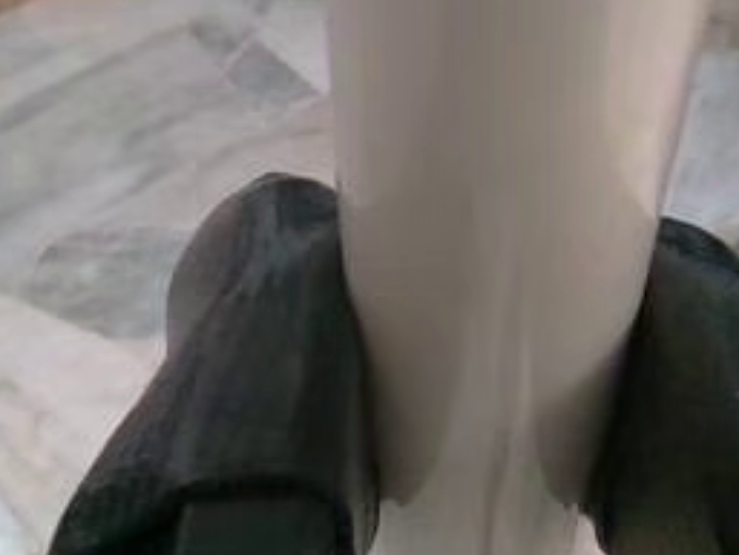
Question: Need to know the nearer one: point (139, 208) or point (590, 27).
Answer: Point (590, 27).

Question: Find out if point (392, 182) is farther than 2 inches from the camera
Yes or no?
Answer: Yes.

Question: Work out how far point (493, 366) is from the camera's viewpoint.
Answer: About 3.1 inches.

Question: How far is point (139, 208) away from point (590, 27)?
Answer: About 49.0 inches.

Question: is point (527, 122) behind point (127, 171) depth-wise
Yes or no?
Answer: No.

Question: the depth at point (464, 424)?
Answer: About 3.3 inches.

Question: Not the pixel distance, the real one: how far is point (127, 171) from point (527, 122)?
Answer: About 51.1 inches.

